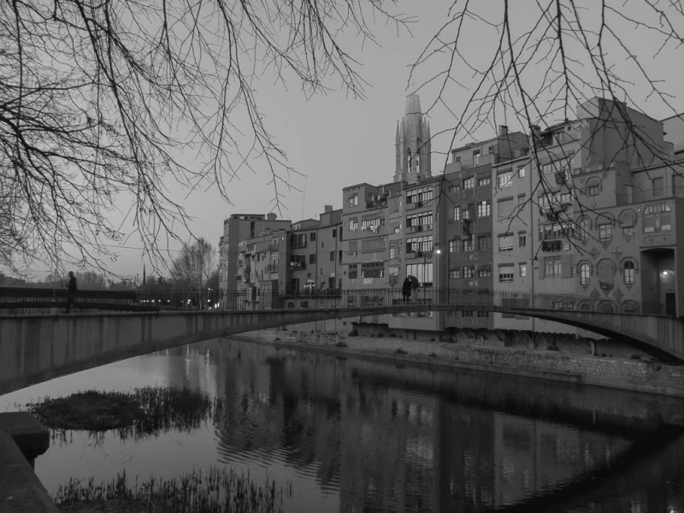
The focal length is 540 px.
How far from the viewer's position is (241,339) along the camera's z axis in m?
65.1

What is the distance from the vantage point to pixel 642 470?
18.0 m

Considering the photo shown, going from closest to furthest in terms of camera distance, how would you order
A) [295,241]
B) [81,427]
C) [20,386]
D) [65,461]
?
[20,386]
[65,461]
[81,427]
[295,241]

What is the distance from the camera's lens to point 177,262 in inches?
225

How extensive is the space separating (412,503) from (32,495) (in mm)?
13435

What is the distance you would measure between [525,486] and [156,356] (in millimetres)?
39030

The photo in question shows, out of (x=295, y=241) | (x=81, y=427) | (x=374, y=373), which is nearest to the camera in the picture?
(x=81, y=427)

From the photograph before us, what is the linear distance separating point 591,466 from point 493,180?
87.1 feet

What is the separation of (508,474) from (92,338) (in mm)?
13557

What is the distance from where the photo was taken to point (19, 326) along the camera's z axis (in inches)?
539

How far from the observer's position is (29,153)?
15.1ft

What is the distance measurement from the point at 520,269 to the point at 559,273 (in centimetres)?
350

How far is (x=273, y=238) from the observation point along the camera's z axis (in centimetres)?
7075

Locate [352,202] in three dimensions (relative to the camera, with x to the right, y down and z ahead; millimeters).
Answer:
(1130, -5739, 56688)

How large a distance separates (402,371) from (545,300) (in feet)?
35.8

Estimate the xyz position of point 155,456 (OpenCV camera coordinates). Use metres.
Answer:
(-6.33, 6.76, 18.17)

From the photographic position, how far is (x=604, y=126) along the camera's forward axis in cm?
313

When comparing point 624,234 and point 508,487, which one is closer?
point 508,487

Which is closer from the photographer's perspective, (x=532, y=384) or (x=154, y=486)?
(x=154, y=486)

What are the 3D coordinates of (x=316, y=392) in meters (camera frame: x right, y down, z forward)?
(-1.46, 7.85, 31.06)

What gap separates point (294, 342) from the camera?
56906mm

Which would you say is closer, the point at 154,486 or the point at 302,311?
the point at 154,486

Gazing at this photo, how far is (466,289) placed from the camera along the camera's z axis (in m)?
38.3
